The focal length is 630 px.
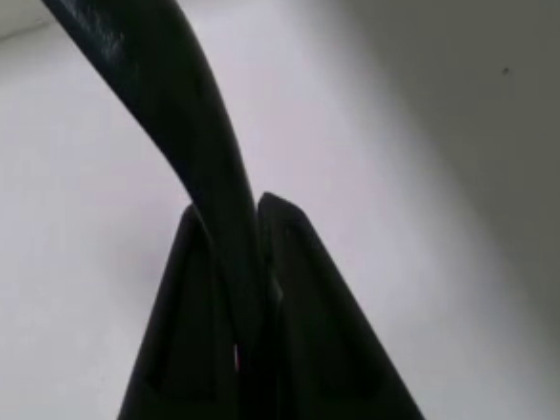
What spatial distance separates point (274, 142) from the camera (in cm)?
27.6

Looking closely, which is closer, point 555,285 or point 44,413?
point 44,413

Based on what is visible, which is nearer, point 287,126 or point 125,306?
point 125,306

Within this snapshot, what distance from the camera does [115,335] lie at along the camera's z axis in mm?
231

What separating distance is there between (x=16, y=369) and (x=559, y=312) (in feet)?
0.725

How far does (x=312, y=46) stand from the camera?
0.295 meters

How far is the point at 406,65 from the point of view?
30.1 cm

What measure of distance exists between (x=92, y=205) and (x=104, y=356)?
61 millimetres

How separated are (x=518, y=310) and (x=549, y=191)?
5.7 cm

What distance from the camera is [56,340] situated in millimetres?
226

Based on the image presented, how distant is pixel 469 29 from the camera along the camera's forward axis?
31.2cm

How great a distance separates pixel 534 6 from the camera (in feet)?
1.052

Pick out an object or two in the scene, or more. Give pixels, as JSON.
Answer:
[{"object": "black spoon", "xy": [146, 58]}]

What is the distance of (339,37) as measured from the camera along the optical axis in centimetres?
29.9

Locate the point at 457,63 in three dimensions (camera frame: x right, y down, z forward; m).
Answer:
(0.081, -0.068, 0.305)

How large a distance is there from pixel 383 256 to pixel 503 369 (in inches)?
2.56

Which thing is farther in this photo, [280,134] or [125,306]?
[280,134]

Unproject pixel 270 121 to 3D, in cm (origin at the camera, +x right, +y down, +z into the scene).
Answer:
(-0.5, -3.9, 27.9)
